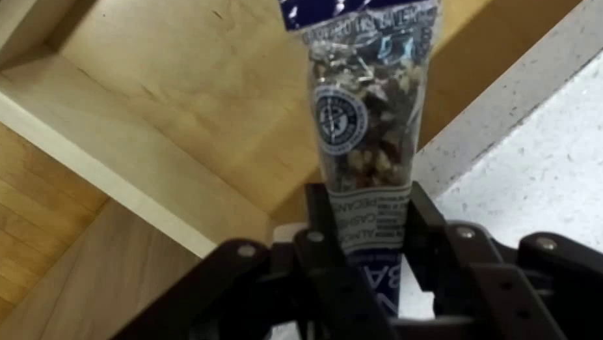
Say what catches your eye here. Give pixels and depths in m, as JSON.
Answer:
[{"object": "nut bar", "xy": [370, 109], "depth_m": 0.132}]

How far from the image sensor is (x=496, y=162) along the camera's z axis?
0.20 meters

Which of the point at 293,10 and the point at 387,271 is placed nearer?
the point at 293,10

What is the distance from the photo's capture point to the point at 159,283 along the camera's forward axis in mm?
476

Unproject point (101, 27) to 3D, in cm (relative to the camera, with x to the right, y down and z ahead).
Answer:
(-12.7, -9.1, 29.4)

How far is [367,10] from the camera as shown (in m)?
0.12

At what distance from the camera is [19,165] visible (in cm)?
103.5

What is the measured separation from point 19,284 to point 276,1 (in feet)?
3.83

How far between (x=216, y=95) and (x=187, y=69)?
1.04 inches

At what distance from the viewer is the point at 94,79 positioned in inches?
12.07

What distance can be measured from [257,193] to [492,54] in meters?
0.20

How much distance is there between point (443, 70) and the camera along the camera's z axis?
34.1cm

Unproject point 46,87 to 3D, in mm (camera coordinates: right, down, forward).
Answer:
(-140, -45, 252)

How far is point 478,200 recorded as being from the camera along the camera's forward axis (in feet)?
0.67

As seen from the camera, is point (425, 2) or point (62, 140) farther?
point (62, 140)

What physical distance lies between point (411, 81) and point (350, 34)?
0.85 inches

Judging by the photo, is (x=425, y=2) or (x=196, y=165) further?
(x=196, y=165)

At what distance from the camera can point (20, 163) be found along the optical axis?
1.03 m
